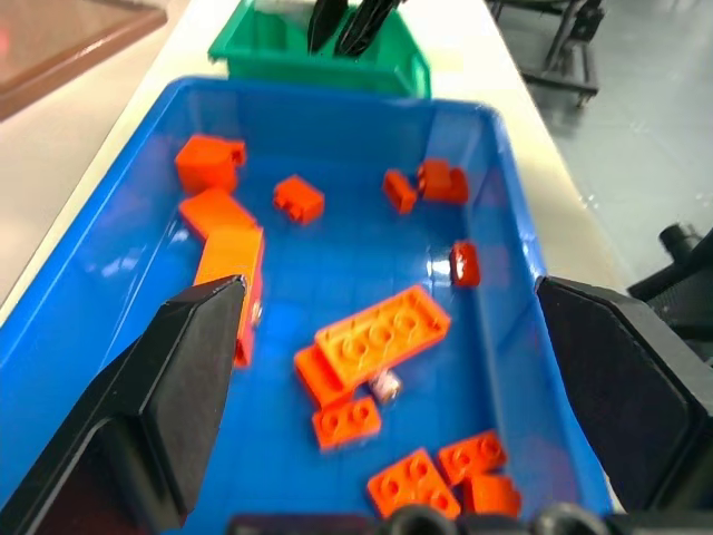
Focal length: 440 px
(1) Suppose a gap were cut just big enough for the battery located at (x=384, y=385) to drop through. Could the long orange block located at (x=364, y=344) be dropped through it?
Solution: no
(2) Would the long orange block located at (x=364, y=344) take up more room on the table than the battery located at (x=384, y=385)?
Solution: yes
